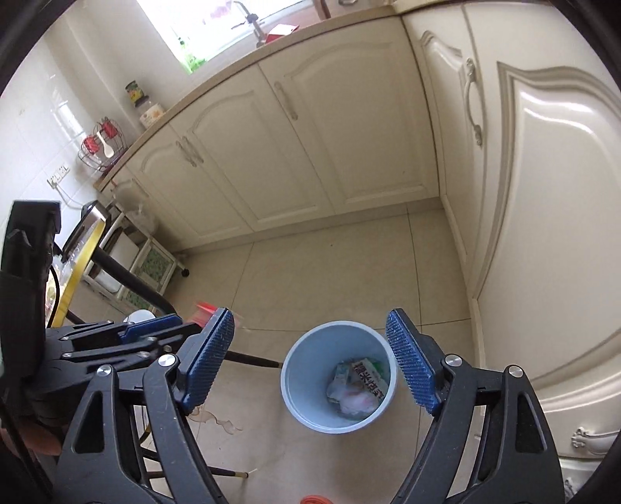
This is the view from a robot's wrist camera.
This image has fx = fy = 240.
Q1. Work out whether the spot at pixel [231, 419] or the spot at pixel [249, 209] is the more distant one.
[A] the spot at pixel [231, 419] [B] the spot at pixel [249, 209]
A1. [B]

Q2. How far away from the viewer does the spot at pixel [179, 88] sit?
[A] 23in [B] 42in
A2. [B]

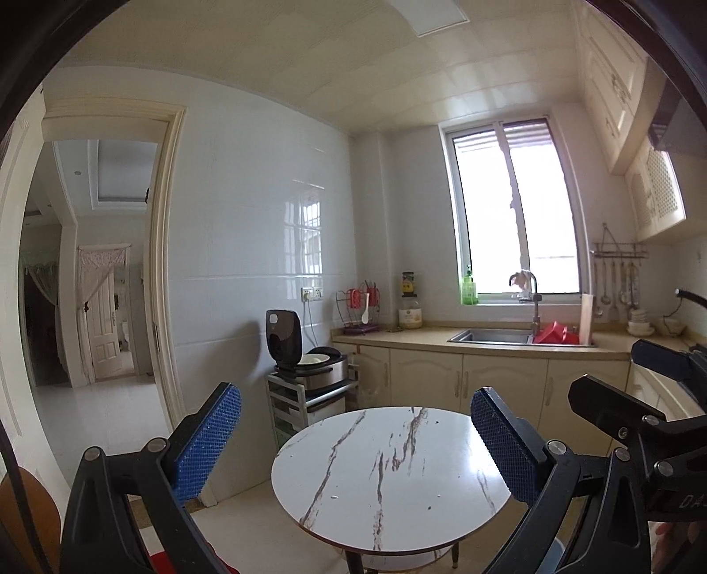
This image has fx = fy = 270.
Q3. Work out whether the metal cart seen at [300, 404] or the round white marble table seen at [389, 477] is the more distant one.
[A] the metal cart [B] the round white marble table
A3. [A]

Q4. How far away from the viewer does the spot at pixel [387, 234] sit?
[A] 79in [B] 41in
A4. [A]

